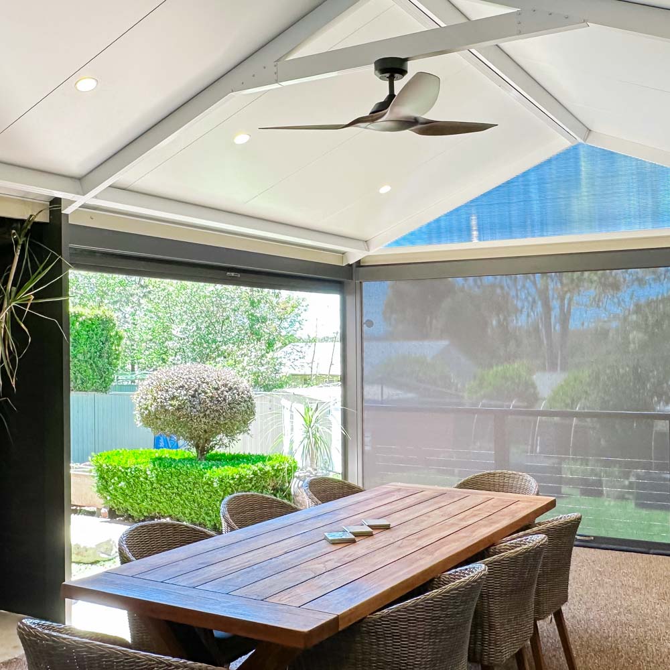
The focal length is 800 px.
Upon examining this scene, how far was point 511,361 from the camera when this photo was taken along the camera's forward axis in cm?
691

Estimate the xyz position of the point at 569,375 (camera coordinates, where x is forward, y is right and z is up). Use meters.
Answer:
(6.69, 1.97, -0.34)

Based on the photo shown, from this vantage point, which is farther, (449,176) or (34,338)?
(449,176)

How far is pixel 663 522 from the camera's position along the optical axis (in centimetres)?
628

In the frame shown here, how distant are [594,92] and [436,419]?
3.50 m

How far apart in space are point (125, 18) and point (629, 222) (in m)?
4.41

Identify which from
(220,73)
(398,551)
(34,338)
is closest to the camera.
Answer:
(398,551)

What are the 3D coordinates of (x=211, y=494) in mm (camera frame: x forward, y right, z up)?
(5574, -865, -1118)

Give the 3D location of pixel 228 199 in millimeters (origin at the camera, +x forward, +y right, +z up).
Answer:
(5152, -691, 873)

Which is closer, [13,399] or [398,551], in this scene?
[398,551]

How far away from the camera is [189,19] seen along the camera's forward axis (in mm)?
3246

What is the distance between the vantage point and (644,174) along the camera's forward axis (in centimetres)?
599

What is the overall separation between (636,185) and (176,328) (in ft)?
11.8

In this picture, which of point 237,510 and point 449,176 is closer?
point 237,510

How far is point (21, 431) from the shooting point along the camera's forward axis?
4.60m

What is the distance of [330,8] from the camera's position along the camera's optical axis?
144 inches

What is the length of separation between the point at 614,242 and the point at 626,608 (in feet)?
9.62

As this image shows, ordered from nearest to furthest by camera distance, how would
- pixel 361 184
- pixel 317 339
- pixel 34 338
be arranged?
pixel 34 338 < pixel 361 184 < pixel 317 339

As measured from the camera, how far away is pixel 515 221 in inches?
261

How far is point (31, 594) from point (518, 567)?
289 cm

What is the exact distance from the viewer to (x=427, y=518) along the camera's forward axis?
12.4 ft

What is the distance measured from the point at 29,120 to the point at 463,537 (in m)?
2.66

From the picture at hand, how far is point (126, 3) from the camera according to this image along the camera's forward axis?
119 inches
